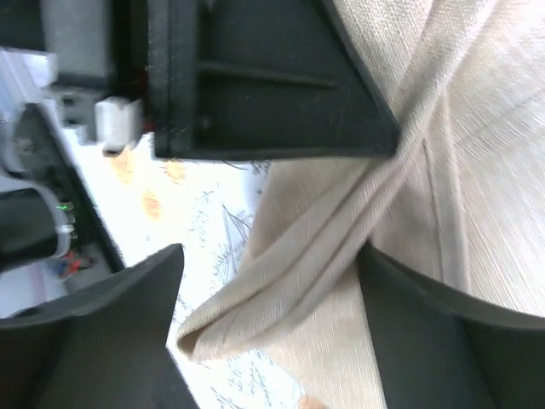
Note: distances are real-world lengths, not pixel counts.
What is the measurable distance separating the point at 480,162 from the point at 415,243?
39mm

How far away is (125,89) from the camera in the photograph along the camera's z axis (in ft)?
0.226

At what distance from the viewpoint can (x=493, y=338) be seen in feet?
0.185

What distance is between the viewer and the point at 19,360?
0.176 feet

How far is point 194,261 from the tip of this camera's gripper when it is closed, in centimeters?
8.9

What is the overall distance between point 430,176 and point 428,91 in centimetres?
3.2

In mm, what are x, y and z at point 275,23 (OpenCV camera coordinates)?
(1, -51, 92)

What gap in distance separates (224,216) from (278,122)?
0.105 m

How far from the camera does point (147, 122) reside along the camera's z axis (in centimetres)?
7.7

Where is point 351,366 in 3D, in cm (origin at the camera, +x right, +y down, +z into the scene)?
(4.1, 8.3, 17.4)

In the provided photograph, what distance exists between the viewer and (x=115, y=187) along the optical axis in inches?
9.88

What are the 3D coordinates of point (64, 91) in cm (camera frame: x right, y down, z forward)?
(-3.9, -2.2, 6.3)

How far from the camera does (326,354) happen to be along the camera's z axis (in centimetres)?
18.1

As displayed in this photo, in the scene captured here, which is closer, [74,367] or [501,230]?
[74,367]

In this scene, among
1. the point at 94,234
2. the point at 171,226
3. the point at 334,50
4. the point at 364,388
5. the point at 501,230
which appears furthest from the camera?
the point at 94,234

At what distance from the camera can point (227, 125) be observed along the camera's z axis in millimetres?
95

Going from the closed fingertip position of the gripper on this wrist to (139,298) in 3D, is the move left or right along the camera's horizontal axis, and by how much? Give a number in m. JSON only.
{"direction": "left", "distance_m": 0.039}

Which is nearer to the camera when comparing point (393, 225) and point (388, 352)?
point (388, 352)

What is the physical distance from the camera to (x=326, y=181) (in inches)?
5.69

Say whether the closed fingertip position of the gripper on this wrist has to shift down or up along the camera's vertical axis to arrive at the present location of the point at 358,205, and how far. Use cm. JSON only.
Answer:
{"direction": "up", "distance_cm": 2.0}

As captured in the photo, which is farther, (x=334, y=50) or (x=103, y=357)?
(x=334, y=50)

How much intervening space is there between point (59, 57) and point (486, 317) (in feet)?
0.326

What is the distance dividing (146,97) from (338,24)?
0.060 metres

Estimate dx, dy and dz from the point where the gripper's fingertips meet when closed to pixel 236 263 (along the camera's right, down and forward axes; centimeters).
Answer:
(-2.1, 1.4, 5.3)

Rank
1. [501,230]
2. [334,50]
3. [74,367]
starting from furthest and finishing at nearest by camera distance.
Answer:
[501,230], [334,50], [74,367]

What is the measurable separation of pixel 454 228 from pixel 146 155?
186 mm

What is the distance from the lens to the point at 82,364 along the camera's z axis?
0.231 ft
